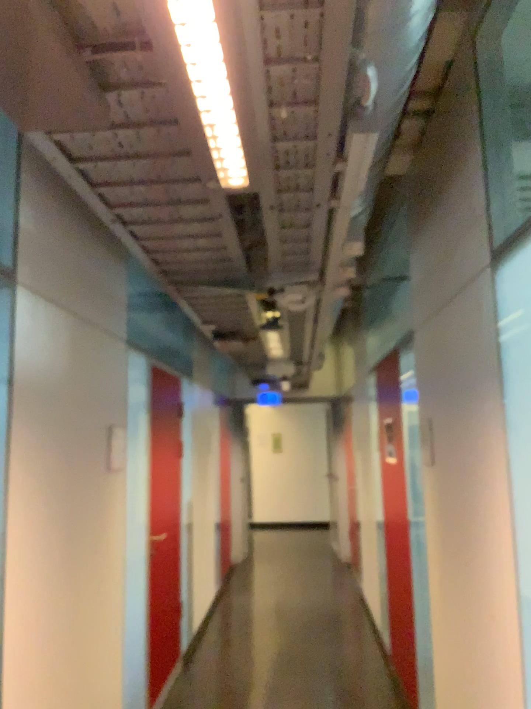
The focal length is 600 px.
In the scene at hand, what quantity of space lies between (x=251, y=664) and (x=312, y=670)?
0.43 m

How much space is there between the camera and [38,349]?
2041 millimetres

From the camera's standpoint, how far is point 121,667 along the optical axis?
9.70ft

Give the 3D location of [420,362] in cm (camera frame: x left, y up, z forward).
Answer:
(-76, -8, 292)

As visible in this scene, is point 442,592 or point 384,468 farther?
point 384,468

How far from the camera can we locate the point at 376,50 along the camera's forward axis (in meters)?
1.40

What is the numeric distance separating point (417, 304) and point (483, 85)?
3.84 ft

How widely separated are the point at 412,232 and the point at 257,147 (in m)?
1.74

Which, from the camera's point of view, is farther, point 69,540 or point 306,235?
point 69,540

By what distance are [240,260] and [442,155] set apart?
0.90m

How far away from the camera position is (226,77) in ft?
3.46

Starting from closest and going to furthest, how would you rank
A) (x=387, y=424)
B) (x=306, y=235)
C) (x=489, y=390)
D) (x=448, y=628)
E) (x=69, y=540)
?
(x=489, y=390)
(x=306, y=235)
(x=69, y=540)
(x=448, y=628)
(x=387, y=424)

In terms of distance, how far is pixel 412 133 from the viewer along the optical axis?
9.25ft

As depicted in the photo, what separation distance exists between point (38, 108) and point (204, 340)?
3.02 meters

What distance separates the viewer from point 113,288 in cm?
293

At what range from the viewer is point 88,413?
2549 mm

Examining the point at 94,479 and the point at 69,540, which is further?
the point at 94,479

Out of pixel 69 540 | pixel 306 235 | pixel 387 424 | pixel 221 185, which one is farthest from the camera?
pixel 387 424

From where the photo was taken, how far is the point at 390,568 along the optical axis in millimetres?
3828

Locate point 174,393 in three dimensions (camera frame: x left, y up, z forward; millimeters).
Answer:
(653, -336, 4328)

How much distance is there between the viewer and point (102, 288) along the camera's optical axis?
109 inches

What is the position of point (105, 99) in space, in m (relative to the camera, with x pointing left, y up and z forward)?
(0.31, 0.48, 1.16)

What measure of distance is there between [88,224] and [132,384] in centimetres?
101
